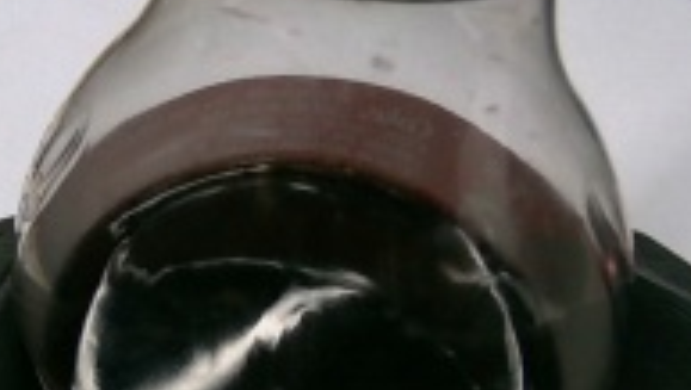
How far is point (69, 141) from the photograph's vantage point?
0.244 ft

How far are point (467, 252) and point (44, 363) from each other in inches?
1.65

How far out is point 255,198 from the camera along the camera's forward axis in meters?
0.07

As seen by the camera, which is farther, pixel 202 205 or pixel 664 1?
pixel 664 1

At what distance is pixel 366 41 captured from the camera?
0.06 m

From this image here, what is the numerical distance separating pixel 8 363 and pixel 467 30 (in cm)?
5.8

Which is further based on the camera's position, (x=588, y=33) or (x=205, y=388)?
(x=588, y=33)

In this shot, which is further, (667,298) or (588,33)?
(588,33)

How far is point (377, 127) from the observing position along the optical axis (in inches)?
2.59

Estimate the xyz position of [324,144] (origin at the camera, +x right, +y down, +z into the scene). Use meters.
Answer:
(-0.002, -0.004, 0.066)

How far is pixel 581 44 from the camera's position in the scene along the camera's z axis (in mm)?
454

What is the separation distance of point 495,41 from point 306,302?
2.6cm

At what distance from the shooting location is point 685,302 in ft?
0.29

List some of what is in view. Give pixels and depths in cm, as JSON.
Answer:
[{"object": "bottle", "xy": [309, 348], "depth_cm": 6.7}]

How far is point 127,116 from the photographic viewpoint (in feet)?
0.23

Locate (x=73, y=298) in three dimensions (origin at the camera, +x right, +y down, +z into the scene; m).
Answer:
(-0.026, 0.010, 0.071)

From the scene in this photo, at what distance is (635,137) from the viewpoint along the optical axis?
0.40 metres
